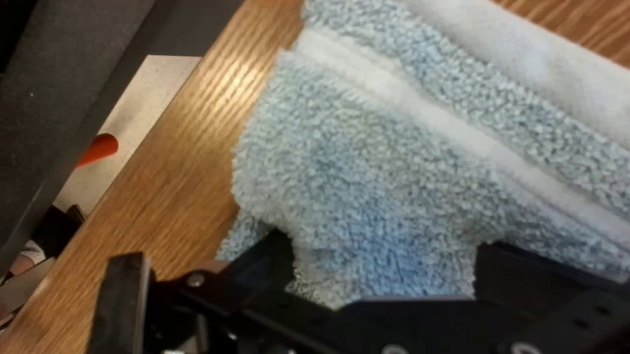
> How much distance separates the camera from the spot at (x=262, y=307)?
8.5 centimetres or so.
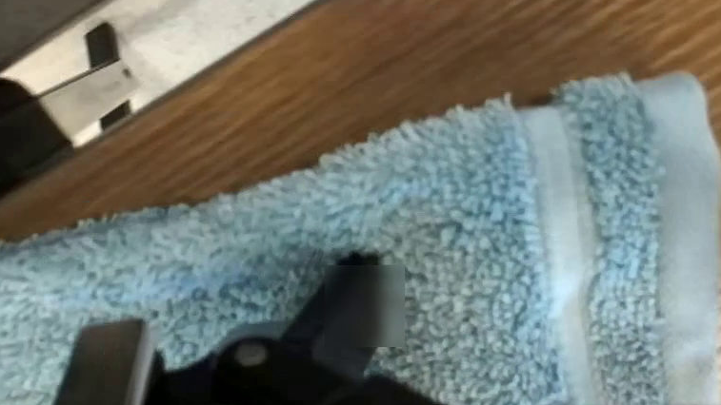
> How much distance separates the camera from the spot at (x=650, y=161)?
13.9 centimetres or so.
